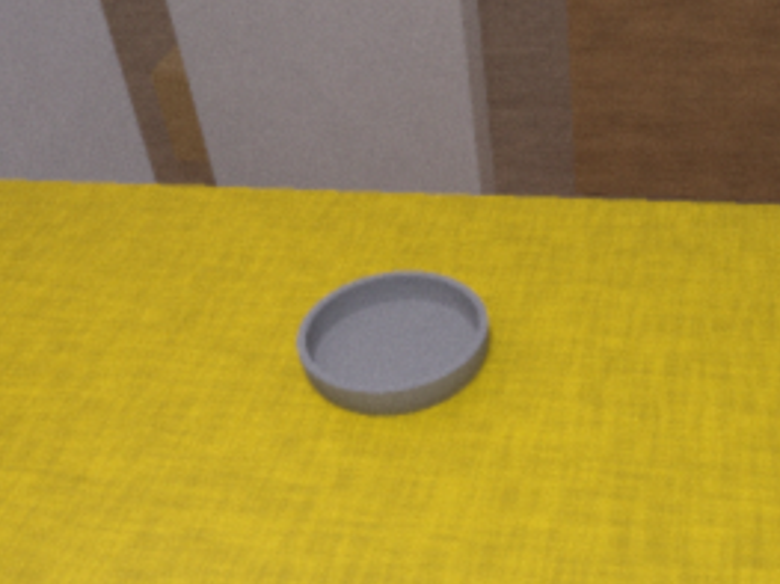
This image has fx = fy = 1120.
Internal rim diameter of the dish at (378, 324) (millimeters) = 103 mm
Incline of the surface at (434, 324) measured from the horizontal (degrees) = 0 deg
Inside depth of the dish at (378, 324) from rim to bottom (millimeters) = 18 mm
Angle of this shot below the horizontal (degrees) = 36 deg
